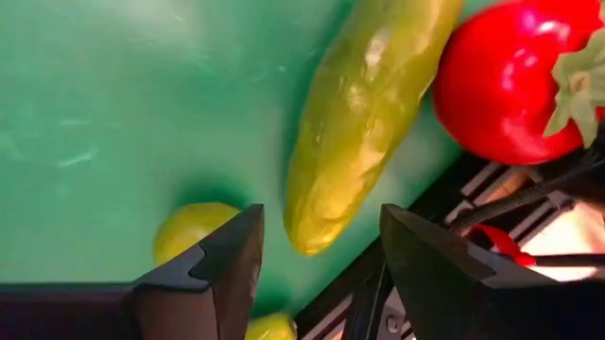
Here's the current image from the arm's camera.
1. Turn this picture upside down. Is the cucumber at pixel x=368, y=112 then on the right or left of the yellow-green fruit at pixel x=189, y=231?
Left
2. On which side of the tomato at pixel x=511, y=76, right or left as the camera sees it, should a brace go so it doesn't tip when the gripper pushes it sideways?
Right
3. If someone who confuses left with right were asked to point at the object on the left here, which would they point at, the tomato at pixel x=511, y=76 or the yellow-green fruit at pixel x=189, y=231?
The tomato
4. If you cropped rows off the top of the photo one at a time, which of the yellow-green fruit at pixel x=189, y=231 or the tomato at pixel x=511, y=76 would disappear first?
The tomato
